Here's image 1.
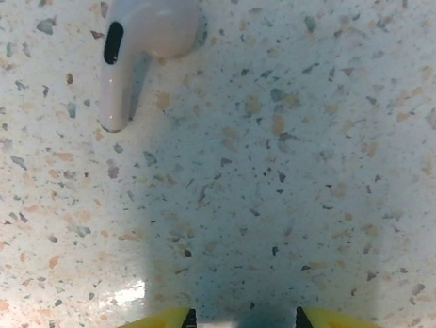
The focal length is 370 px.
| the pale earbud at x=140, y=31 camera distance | 7 cm |
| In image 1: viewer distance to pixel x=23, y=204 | 10 cm |
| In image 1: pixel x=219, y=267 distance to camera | 9 cm |
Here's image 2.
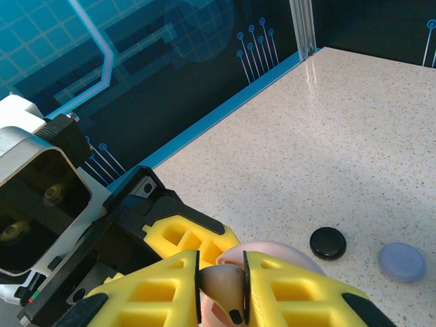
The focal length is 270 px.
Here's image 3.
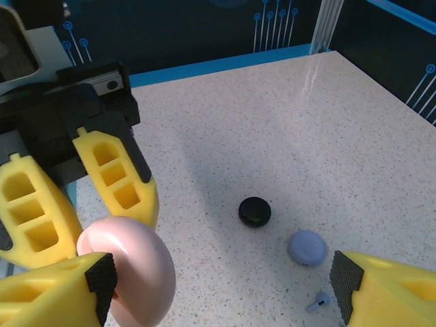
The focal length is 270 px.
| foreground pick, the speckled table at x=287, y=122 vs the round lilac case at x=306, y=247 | the round lilac case |
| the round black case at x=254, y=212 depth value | 39 cm |
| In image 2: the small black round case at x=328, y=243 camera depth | 37 cm |
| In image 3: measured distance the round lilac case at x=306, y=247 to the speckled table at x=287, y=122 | 28 cm |
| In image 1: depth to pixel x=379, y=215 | 8 cm |
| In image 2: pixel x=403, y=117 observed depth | 49 cm |
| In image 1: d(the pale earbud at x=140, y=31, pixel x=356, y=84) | 5 cm |
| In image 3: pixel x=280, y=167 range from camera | 48 cm |
